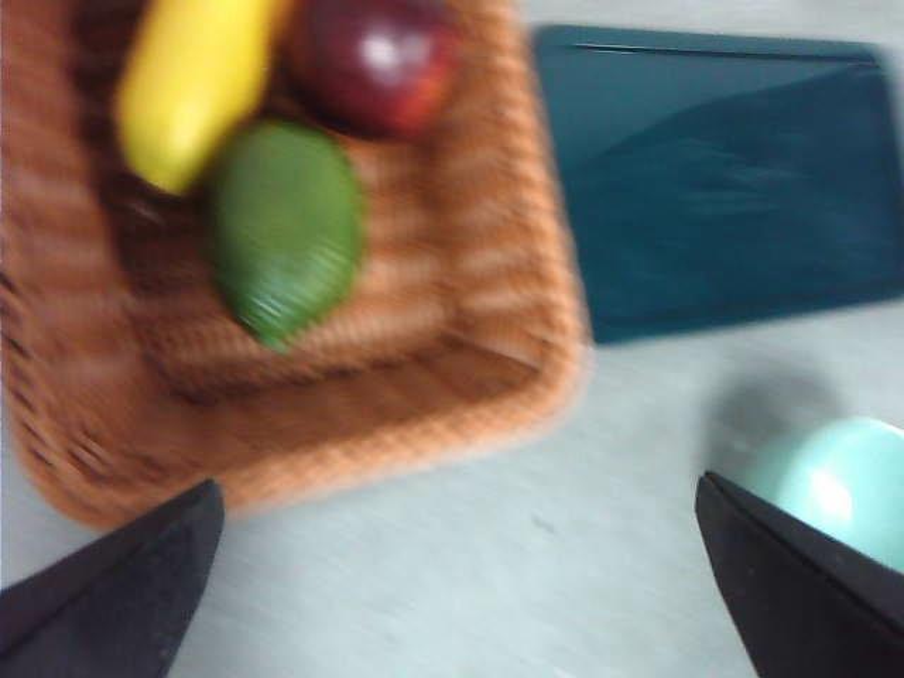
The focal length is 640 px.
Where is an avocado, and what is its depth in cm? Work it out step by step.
Pixel: (287, 230)
Edge pixels: (278, 120), (298, 334)
Apparent size = sqrt((298 - 278)^2 + (334 - 120)^2) = 215 px
Real size ≈ 8.2 cm
Distance from the camera = focal length * real size / apparent size = 640 * 8.2 / 215 = 24.4 cm
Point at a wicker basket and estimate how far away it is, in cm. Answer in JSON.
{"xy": [550, 367], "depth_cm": 25.6}
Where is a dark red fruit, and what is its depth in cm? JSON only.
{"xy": [376, 55], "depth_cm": 23.7}
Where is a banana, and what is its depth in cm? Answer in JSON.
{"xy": [184, 84], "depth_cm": 23.4}
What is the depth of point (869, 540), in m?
0.39
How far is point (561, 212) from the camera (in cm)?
33.1
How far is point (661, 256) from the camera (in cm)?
35.1
